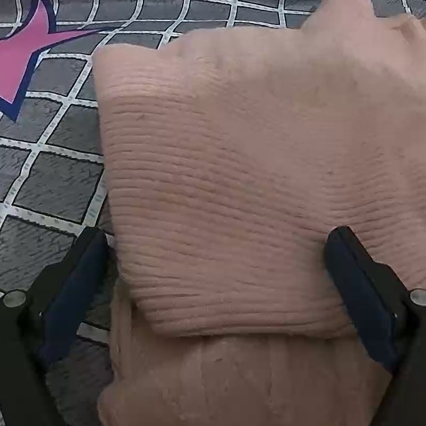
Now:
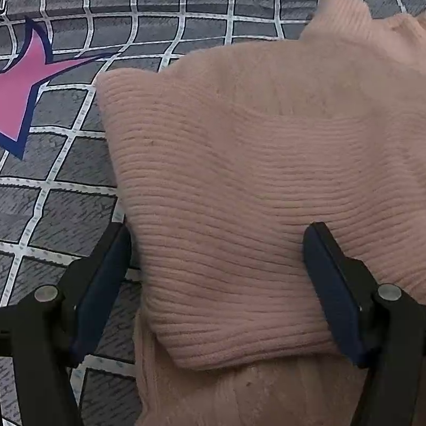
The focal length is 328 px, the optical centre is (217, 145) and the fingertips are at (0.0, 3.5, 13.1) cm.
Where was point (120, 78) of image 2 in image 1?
[118, 52]
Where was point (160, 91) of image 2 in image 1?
[157, 68]
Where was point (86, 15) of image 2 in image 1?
out of view
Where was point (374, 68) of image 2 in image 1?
[373, 64]
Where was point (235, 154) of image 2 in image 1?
[228, 135]
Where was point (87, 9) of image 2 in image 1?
out of view
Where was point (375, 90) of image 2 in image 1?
[373, 86]
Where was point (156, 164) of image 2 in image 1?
[146, 138]
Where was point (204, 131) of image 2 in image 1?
[198, 110]
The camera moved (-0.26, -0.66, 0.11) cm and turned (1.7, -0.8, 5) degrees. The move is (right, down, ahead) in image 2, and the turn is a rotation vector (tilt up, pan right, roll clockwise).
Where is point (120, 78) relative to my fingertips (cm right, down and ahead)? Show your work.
Match in image 1: (118, 52)
Lens distortion: too large to triangulate
Depth by eye ≈ 14.4 cm
Right of the camera ≈ -4.5 cm
Down from the camera ≈ -3.1 cm
From the fingertips = (right, down, depth) - fingertips = (-4.5, -3.1, 14.4) - (0.0, 3.5, 13.1) = (-4.5, -6.6, 1.3) cm
Between the fingers? no
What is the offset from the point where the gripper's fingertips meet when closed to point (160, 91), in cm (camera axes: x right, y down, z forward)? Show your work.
Match in image 1: (157, 68)
Lens distortion: too large to triangulate
Depth by eye ≈ 14.3 cm
Right of the camera = (x - centre x) · depth / focal length = (160 - 217) · 14.3 / 328 = -2.5 cm
Down from the camera = (y - centre y) · depth / focal length = (91 - 145) · 14.3 / 328 = -2.4 cm
From the fingertips = (right, down, depth) - fingertips = (-2.5, -2.4, 14.3) - (0.0, 3.5, 13.1) = (-2.5, -5.9, 1.2) cm
Between the fingers? no
